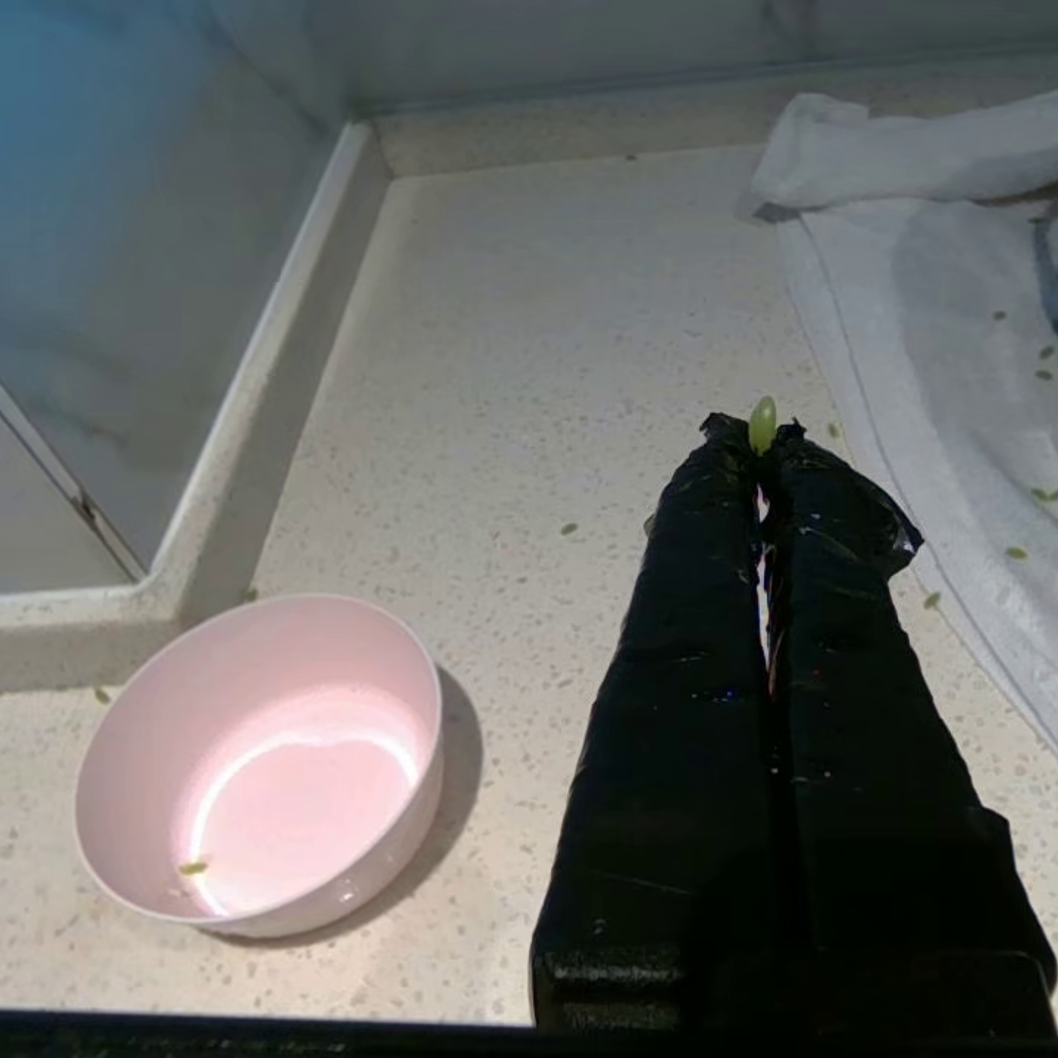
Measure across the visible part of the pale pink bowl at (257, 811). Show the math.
Actual size ≈ 11.7 cm
Opposite edges: (257, 603), (257, 936)
Size in pixels = 936 − 603 = 333 px
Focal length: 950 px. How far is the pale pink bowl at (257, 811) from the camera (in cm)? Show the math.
Distance from the camera = focal length × actual size ÷ size in pixels = 950 × 11.7 ÷ 333 = 33.4 cm
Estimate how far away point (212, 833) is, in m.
0.33
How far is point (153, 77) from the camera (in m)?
0.39
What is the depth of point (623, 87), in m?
0.60
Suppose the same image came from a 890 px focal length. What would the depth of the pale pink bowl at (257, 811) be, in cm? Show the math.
Distance from the camera = focal length × actual size ÷ size in pixels = 890 × 11.7 ÷ 333 = 31.3 cm
